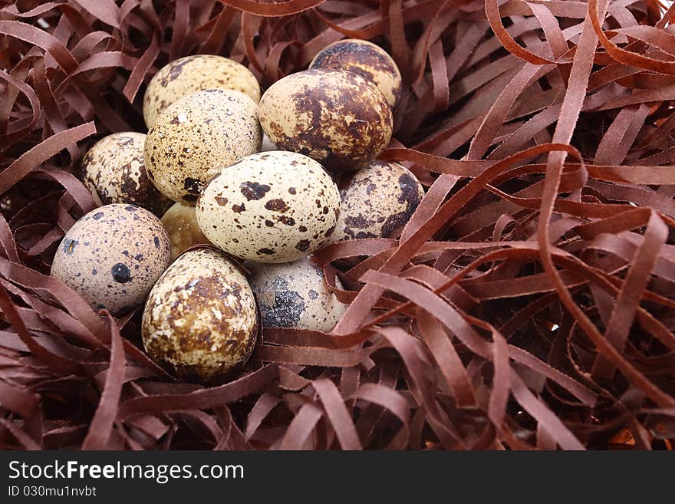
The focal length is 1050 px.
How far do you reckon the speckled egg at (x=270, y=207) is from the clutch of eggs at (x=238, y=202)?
0.7 cm
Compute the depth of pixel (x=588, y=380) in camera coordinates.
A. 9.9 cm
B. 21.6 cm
B
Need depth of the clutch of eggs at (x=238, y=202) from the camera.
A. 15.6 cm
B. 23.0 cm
B
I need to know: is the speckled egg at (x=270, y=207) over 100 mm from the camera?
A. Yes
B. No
A
